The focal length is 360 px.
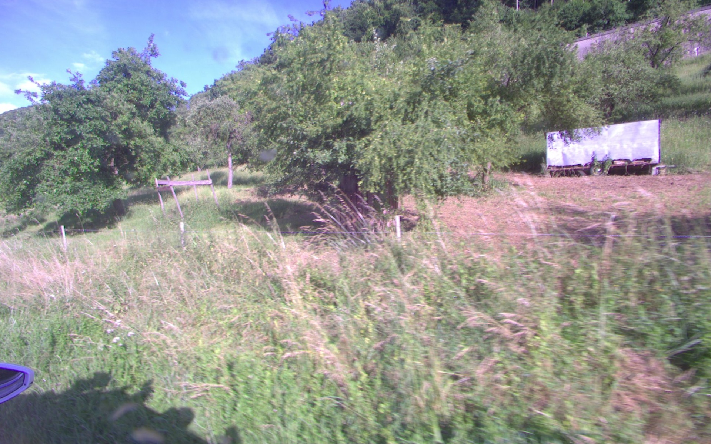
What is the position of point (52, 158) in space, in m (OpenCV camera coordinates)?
(-13.11, -2.90, 15.71)

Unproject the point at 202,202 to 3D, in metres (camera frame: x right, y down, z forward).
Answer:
(-6.60, -1.07, 15.63)

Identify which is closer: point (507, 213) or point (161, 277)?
point (161, 277)

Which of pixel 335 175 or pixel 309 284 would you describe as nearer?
pixel 309 284

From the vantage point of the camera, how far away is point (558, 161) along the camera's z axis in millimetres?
19366

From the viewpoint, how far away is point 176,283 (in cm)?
568

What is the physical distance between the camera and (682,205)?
1141 centimetres

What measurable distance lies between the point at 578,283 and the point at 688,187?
15.0m

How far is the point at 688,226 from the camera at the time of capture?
927 centimetres

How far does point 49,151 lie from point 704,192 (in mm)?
26673

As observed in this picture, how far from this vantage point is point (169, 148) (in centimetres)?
1970

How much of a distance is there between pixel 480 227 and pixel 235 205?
34.0ft

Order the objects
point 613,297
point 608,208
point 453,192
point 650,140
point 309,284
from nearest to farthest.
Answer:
point 613,297
point 309,284
point 453,192
point 608,208
point 650,140

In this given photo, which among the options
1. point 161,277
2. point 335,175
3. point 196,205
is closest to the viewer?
point 161,277

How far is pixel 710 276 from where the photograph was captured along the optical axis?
3.11 meters

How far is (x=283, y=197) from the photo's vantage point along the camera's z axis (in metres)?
17.8

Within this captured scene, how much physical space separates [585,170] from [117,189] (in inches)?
922

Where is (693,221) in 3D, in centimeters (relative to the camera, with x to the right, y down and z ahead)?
(919, -20, 988)

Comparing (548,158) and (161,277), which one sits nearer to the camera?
(161,277)

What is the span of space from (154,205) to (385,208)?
1596cm

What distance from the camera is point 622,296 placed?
3.54 metres

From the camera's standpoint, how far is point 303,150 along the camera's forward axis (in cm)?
923

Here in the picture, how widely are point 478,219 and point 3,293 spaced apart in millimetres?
11977
